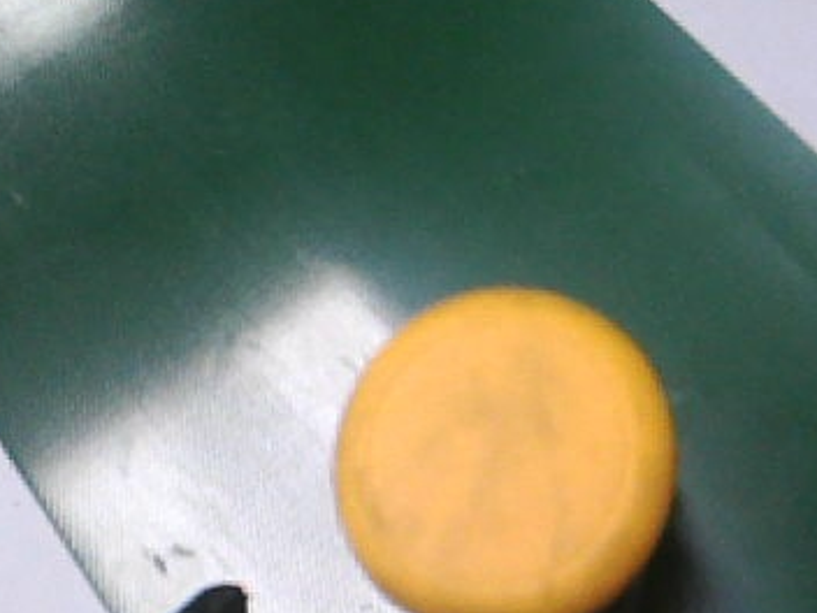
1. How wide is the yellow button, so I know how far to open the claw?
About 3.6cm
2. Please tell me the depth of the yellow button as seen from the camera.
About 11.9cm
